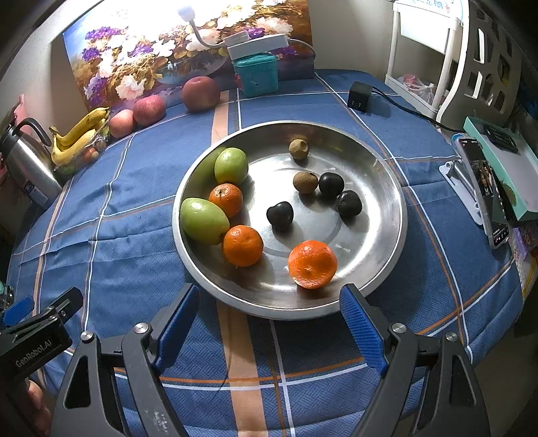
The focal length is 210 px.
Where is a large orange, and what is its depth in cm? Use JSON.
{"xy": [312, 264], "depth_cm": 15.1}
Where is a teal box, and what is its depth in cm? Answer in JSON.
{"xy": [256, 72], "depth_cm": 30.2}
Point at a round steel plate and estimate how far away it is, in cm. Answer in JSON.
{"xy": [367, 243], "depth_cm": 18.5}
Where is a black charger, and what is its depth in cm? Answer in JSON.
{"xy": [359, 91], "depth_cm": 27.2}
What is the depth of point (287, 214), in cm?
19.0
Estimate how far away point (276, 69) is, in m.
0.31
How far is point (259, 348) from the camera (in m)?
0.15
